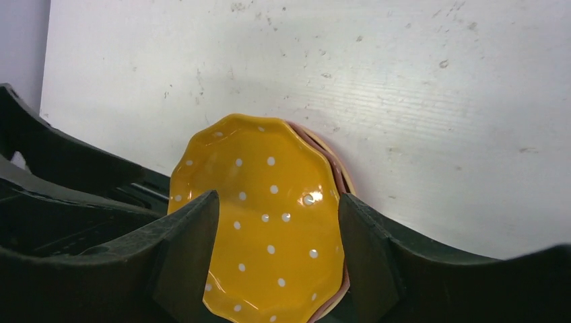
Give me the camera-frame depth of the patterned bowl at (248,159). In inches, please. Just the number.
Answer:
10.9
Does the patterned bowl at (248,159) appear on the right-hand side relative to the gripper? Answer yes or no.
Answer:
No.
